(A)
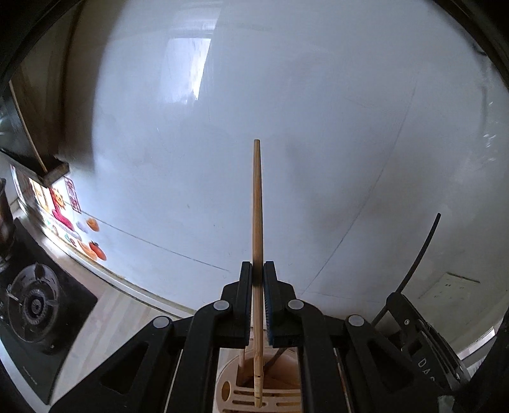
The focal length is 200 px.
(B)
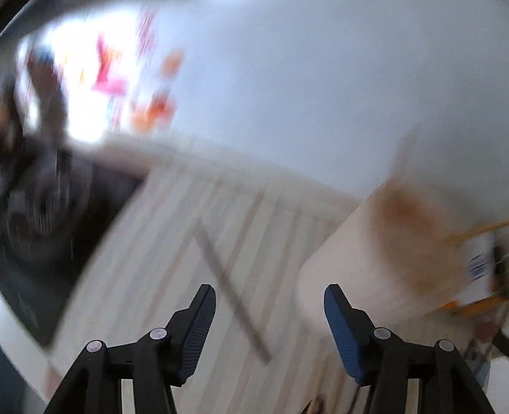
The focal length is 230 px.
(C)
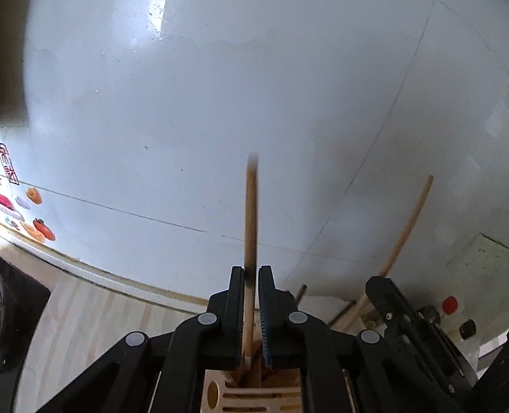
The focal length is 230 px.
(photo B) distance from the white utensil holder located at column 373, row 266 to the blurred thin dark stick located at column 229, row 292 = 8.5 inches
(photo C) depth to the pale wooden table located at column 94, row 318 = 12.5 inches
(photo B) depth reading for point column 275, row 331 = 11.7 inches
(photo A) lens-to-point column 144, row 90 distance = 5.6 inches
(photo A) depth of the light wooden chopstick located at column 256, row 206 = 5.3 inches
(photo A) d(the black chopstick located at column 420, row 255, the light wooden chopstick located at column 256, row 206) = 10.2 inches
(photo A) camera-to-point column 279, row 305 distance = 3.0 inches
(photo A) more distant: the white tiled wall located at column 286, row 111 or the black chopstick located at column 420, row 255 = The black chopstick
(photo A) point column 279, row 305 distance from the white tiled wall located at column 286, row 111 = 5.7 inches
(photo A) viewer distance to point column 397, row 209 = 6.9 inches
